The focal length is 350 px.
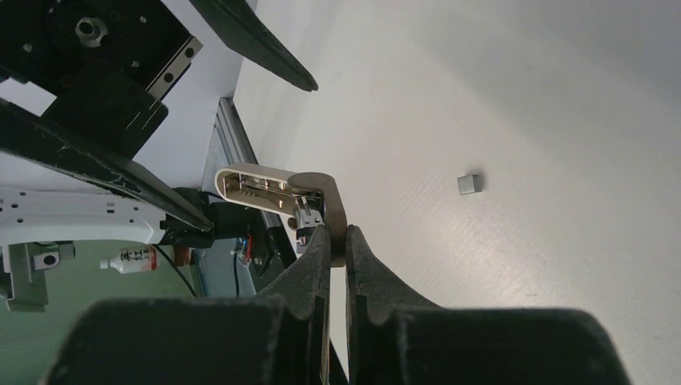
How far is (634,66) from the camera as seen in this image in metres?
0.170

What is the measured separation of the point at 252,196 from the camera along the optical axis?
210mm

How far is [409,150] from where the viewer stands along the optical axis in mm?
298

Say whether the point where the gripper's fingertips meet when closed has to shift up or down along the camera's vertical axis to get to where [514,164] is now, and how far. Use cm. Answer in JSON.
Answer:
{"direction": "up", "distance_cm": 3.6}

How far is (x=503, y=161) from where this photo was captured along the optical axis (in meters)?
0.227

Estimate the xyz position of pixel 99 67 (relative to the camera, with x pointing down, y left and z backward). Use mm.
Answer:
(-63, 122, -171)

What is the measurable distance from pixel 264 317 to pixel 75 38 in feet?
0.675

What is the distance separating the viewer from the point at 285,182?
189mm

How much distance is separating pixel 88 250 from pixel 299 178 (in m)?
0.997

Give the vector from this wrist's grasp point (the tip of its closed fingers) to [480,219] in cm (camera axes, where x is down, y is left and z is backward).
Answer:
(0.2, -9.8, -9.3)

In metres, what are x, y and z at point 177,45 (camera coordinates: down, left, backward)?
(-0.088, 0.099, -0.203)

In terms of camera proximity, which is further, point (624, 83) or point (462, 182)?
point (462, 182)

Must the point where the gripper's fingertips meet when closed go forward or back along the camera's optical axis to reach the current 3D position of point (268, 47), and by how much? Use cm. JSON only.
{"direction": "forward", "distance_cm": 2.0}

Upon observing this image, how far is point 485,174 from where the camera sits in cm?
23.9

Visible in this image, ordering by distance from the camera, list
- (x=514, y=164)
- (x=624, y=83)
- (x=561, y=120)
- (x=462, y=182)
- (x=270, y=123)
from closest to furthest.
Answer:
(x=624, y=83), (x=561, y=120), (x=514, y=164), (x=462, y=182), (x=270, y=123)

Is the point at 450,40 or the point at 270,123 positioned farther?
the point at 270,123

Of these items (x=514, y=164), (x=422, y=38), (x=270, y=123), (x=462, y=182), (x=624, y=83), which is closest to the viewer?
(x=624, y=83)

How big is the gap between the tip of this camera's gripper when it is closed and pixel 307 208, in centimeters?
2.7

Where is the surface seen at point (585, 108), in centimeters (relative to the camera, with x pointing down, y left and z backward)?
(-4.6, -13.3, -18.8)

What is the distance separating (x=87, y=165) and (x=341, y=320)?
141mm

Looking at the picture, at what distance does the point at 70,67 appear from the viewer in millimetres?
173

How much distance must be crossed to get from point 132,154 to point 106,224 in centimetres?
30.2

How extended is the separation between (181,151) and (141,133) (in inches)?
26.11

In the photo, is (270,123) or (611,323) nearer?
(611,323)

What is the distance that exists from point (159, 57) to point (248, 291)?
490mm

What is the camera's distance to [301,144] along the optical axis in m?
0.455

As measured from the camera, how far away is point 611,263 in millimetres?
179
